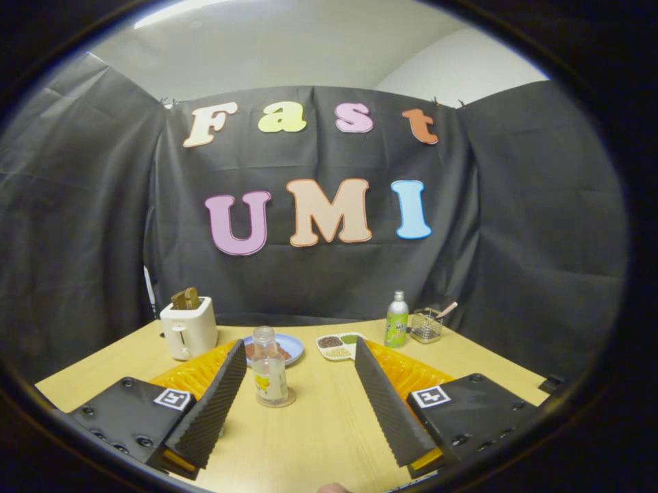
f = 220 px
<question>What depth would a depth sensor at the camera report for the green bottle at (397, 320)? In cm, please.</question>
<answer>about 56.9 cm</answer>
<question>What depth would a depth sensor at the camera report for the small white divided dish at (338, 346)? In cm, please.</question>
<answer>about 59.2 cm</answer>
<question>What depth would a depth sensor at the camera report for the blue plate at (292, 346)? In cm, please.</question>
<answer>about 58.5 cm</answer>
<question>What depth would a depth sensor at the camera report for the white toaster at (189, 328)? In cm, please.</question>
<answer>about 44.2 cm</answer>
